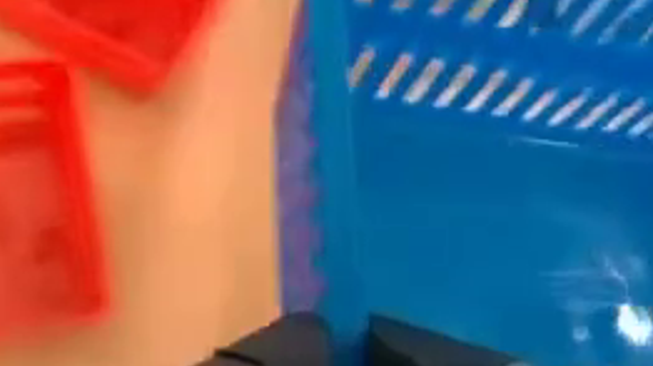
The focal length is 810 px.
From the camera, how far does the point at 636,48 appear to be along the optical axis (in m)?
0.179

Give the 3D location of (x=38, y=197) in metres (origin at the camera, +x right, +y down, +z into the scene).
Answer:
(-0.161, 0.008, 0.439)

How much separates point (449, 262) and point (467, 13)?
0.173 ft

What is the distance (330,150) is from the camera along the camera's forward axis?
0.107m

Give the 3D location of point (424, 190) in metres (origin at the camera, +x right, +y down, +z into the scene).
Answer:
(0.022, 0.002, 0.184)

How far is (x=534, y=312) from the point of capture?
18.0 centimetres

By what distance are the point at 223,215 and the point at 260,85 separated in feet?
0.310

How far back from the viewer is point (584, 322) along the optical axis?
0.601ft

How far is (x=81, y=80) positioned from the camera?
476 mm

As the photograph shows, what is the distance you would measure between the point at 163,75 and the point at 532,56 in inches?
12.58

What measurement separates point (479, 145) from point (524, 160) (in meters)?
0.011

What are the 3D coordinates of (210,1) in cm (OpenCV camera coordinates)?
(-7.0, -10.9, 48.2)

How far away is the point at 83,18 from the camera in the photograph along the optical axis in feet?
1.602

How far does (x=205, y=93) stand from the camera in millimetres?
506

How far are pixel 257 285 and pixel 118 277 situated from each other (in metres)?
0.082

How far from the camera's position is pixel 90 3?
49.5cm

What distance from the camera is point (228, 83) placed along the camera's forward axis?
515mm

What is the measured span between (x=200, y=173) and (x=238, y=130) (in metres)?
0.039
